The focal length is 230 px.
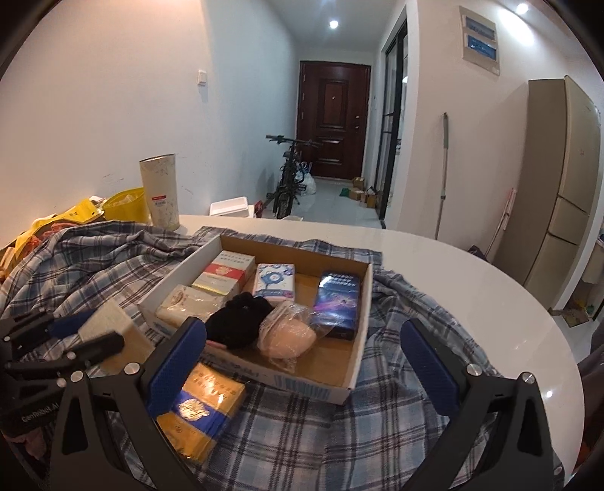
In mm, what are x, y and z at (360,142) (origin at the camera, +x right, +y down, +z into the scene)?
(1012, -1864, 3548)

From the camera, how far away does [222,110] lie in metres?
1.29

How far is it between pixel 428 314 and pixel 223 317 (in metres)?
0.23

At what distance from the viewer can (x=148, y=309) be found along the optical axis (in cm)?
22.0

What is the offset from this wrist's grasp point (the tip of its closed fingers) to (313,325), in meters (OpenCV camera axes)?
(0.010, 0.032, 0.082)

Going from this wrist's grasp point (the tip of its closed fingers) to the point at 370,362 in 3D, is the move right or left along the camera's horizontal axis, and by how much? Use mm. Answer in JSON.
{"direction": "right", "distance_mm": 67}

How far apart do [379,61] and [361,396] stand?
3.59 m

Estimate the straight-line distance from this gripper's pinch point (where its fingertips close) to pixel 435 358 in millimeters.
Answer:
77

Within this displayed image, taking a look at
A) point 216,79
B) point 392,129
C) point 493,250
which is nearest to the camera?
point 216,79

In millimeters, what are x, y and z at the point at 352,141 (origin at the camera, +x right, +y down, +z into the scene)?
(869, -1881, 3561)

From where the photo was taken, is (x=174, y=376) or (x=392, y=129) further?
(x=392, y=129)

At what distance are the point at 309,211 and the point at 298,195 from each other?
0.46m

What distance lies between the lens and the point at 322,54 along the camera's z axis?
2.84 meters

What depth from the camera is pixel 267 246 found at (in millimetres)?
333

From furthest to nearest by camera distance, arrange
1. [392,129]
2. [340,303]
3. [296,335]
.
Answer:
1. [392,129]
2. [340,303]
3. [296,335]

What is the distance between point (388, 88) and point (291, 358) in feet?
9.93

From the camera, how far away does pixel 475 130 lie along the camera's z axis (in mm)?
1011

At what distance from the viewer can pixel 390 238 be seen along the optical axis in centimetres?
48.2

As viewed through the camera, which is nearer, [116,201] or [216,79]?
[116,201]

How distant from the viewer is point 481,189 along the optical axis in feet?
3.87

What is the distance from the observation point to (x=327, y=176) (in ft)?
12.90

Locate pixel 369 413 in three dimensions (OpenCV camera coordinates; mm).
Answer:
(59, 139, 160)

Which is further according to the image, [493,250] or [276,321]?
[493,250]

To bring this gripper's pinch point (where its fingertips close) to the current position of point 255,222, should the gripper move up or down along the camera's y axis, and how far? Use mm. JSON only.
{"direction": "up", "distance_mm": 103}

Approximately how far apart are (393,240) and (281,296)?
12.42 inches

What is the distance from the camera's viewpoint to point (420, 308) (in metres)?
0.25

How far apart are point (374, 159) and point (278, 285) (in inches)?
125.67
